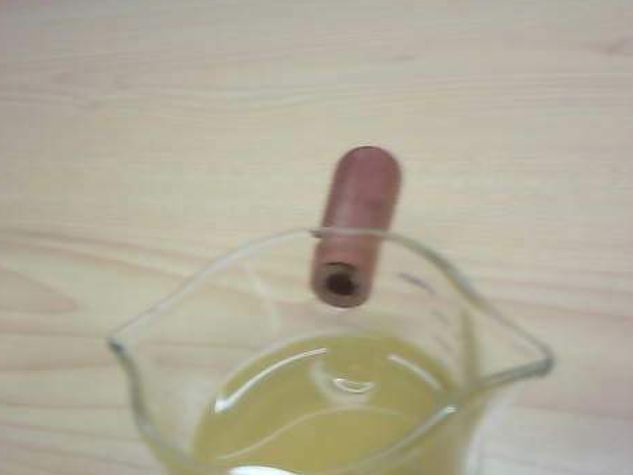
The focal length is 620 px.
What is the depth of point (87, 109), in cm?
34.1
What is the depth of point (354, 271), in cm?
13.5
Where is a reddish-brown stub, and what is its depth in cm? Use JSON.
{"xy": [355, 220], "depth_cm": 14.3}
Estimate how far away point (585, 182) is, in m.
0.21
